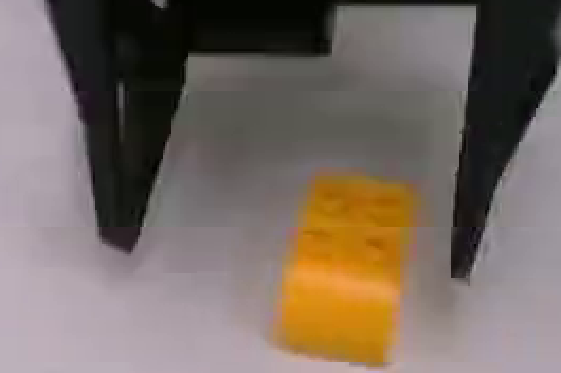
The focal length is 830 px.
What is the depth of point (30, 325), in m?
0.25
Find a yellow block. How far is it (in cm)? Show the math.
Position in the image: (341, 274)
Endpoints: (330, 356), (360, 178)
Size in pixels = √((360 - 330)² + (356 - 178)²) = 181 px
Real size ≈ 5.4 cm
Distance from the camera = focal length × real size / size in pixels = 830 × 5.4 / 181 = 24.8 cm
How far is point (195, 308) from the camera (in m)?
0.25
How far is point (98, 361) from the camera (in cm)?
23.9
